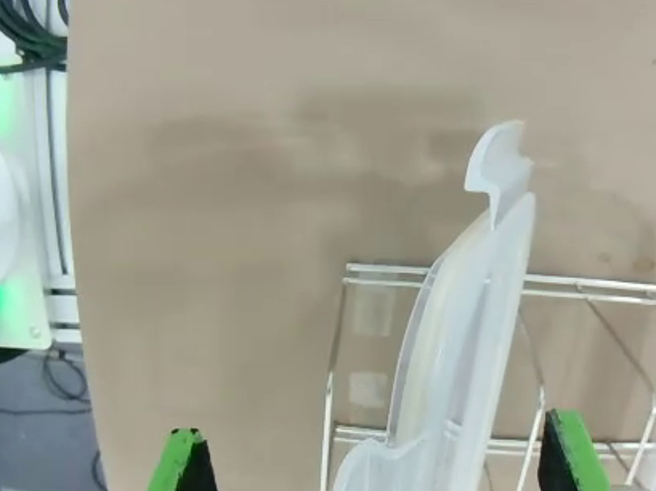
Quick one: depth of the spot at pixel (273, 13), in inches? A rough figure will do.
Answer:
The spot at pixel (273, 13) sits about 10 in away.
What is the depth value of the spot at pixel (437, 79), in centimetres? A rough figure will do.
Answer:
25 cm.
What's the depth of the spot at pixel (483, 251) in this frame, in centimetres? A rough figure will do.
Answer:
I'd estimate 13 cm.
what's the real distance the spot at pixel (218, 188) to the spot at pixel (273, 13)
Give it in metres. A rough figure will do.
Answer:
Approximately 0.08 m.
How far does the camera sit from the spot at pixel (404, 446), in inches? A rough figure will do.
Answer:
4 in, roughly.
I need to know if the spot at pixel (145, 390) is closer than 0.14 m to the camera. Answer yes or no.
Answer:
No.
